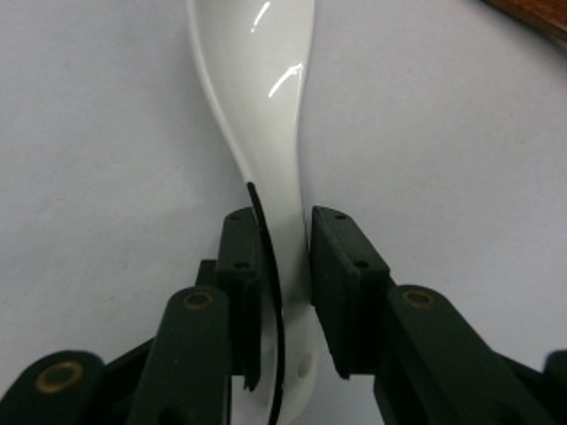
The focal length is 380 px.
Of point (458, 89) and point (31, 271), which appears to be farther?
point (458, 89)

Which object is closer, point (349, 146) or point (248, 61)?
point (248, 61)

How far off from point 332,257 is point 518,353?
9.0 cm

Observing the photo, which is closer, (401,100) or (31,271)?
(31,271)

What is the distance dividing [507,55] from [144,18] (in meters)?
0.110

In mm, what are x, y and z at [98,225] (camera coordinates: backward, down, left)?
(-100, 4, 50)

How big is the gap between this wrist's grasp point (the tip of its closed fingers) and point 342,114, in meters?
0.039

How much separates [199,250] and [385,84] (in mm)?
73

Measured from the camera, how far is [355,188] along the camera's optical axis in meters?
0.115

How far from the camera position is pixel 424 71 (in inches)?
4.67

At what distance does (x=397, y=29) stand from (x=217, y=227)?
0.260 feet

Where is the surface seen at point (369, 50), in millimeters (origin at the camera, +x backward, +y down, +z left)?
(-115, -48, -25)

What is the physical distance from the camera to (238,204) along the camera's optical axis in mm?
102

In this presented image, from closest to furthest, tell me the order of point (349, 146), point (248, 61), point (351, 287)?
point (351, 287) < point (248, 61) < point (349, 146)

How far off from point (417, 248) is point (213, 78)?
0.078 m

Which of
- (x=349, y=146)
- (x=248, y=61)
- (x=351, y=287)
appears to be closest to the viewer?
(x=351, y=287)

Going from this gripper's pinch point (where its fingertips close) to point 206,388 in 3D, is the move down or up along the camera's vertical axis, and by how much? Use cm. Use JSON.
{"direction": "down", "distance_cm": 1.6}

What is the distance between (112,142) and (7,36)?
0.038m

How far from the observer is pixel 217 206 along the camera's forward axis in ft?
0.350

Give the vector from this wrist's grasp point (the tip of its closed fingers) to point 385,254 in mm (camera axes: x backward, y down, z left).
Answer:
(-5, 6, -29)

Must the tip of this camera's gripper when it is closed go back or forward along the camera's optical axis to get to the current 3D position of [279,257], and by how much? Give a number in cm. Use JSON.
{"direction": "back", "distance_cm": 2.1}

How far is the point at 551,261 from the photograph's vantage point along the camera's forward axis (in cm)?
13.1

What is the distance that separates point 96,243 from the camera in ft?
0.328

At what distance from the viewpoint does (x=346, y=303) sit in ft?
0.237

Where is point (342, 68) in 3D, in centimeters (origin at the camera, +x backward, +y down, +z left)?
(-11.3, -4.2, -1.7)

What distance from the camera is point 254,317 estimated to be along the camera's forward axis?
71mm

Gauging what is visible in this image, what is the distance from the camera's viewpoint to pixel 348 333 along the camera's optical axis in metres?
0.073
